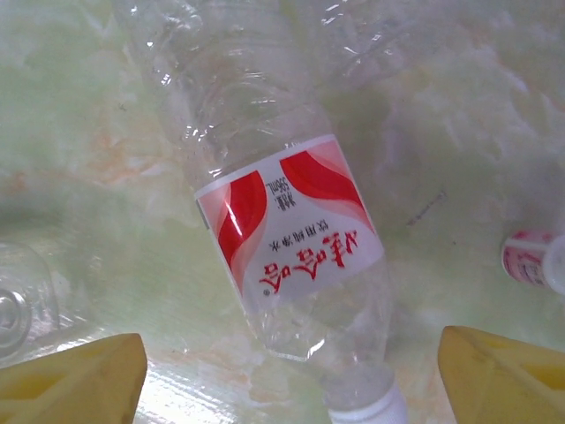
The gripper's vertical error to the bottle near column 291, row 221, expressed in its own frame, is 21 mm up.
